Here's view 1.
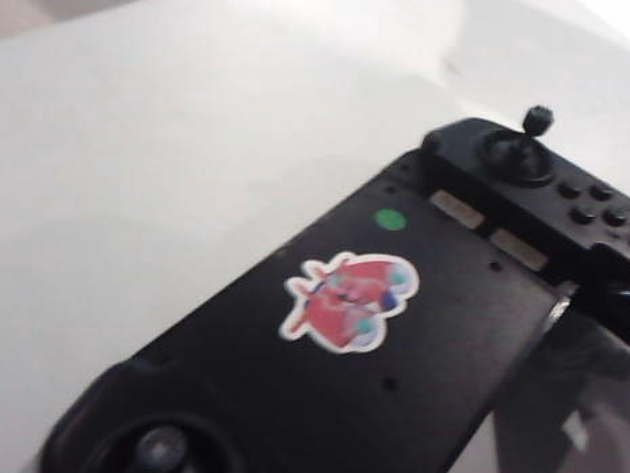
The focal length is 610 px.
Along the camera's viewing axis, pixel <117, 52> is 0.261 meters out.
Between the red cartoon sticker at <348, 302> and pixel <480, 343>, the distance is 0.043 meters.
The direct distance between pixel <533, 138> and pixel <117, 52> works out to 0.173 meters.
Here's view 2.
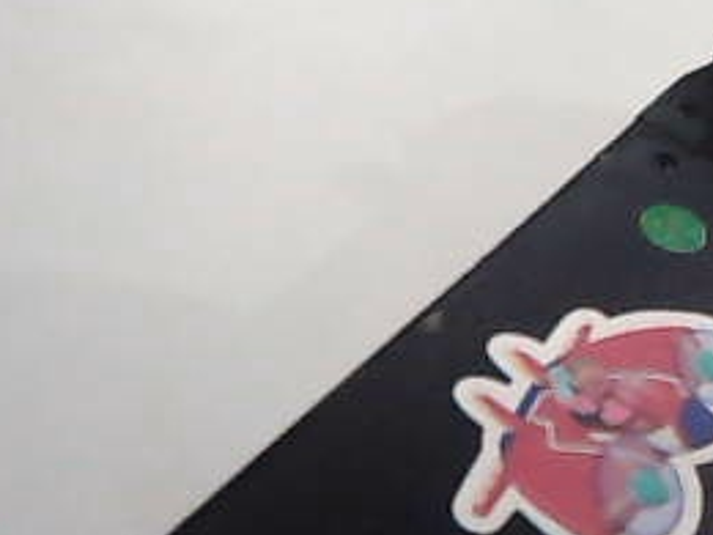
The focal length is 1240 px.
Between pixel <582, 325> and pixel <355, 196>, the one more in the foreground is pixel <582, 325>.
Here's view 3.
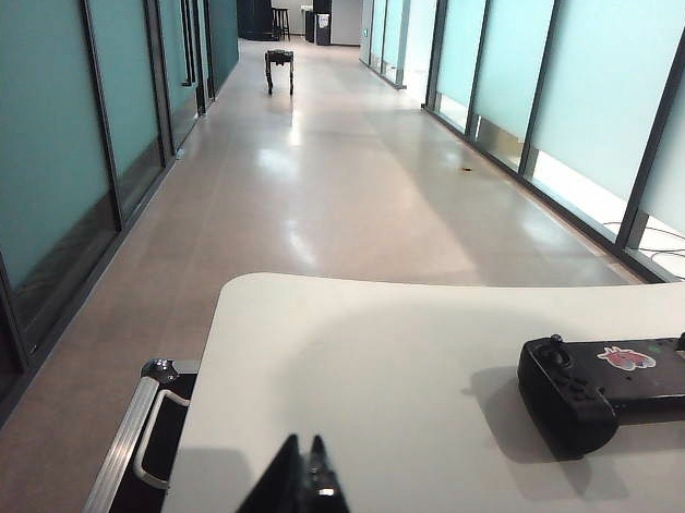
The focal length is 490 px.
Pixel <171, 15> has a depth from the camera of 3.319 meters.
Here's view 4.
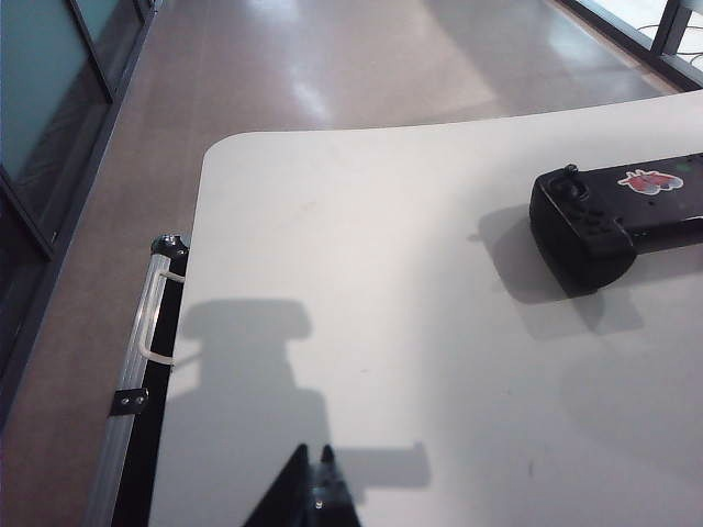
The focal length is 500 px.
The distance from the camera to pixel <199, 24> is 2.829 meters.
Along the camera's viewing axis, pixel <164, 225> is 1.577 meters out.
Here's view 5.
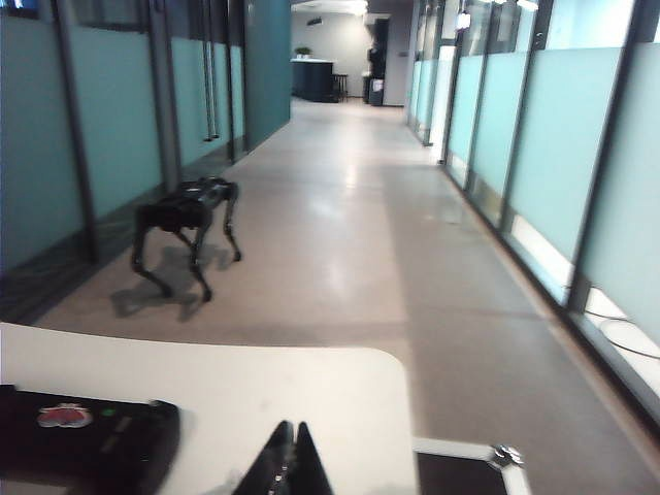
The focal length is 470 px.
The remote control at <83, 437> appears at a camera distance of 0.428 meters.
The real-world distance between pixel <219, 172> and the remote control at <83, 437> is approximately 4.190 meters.
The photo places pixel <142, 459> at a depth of 0.395 meters.
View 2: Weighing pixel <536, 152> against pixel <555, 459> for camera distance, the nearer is pixel <555, 459>.
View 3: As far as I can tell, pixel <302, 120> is 4.644 meters from the camera.
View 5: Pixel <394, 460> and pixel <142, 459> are 0.228 meters apart.
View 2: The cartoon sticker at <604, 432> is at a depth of 0.155 meters.
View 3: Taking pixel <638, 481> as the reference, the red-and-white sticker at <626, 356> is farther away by 0.090 meters.
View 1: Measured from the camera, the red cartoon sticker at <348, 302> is 0.187 meters away.
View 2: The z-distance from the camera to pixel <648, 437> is 0.156 meters.
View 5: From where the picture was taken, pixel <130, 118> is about 2.711 meters away.
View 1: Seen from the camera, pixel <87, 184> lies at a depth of 0.217 meters.
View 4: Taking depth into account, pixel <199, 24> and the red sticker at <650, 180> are 2.965 meters apart.
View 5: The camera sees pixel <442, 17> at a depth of 5.361 meters.
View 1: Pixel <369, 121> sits 0.286 meters from the camera.
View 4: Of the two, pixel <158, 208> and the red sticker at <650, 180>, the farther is pixel <158, 208>.
